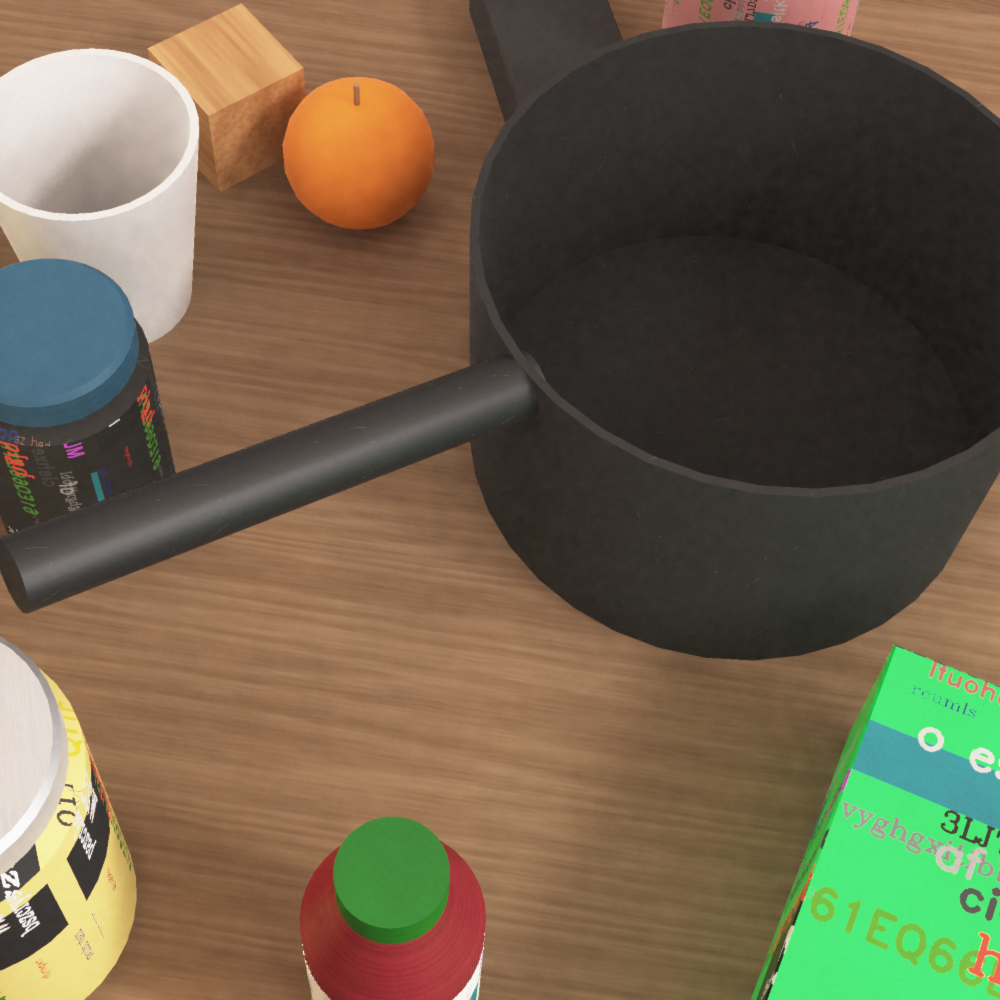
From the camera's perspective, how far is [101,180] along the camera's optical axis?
68.5 cm

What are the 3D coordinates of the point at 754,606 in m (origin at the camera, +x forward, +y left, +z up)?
(0.588, -0.085, -0.036)

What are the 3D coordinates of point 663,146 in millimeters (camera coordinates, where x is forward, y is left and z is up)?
(672, -62, 135)

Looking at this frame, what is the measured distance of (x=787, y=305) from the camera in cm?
70.3

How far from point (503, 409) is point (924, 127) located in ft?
0.682

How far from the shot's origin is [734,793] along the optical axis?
0.597m

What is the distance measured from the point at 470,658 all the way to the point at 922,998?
198 mm

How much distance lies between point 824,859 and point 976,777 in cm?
5.5

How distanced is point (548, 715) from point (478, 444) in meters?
0.101

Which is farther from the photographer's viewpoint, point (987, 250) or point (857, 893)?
point (987, 250)

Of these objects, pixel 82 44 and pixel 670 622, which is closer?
pixel 670 622

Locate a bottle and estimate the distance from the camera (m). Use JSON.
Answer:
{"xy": [393, 918], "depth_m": 0.448}

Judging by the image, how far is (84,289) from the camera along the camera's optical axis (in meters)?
0.565

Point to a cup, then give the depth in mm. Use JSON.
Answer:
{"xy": [101, 161], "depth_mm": 678}

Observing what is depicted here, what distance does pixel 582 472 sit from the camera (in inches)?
21.89

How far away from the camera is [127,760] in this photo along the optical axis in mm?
594

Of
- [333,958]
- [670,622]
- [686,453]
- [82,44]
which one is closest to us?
[333,958]

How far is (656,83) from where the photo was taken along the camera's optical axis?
642mm

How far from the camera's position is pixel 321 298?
0.700m
